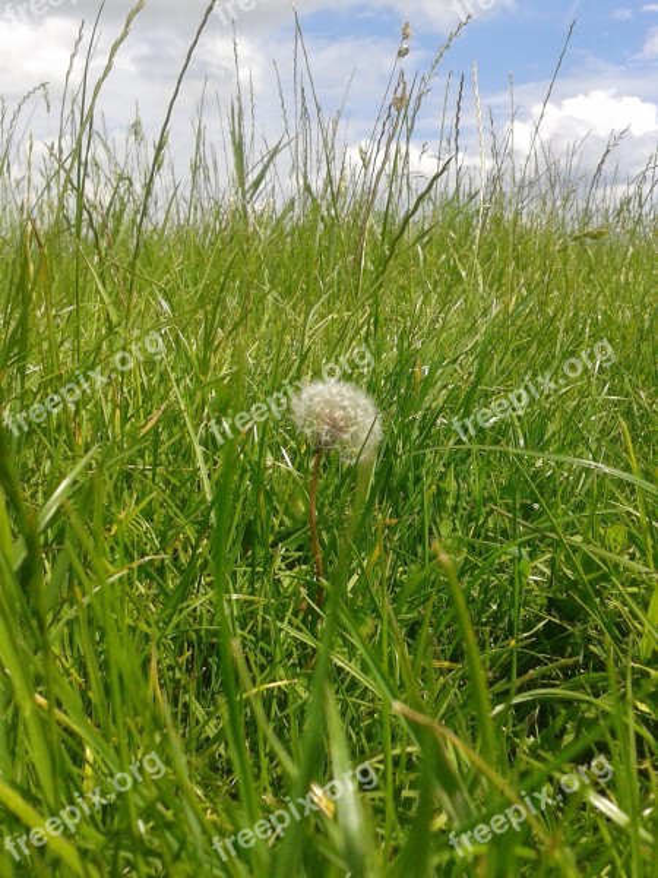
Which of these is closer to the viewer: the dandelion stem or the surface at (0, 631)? The surface at (0, 631)
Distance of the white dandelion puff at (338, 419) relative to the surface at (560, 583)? 14.5 cm
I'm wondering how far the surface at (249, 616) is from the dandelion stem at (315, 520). 5.5 cm
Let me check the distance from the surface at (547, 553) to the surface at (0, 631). 34.0 cm
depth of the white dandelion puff 66.0 cm
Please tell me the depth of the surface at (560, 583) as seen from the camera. 69.3 cm
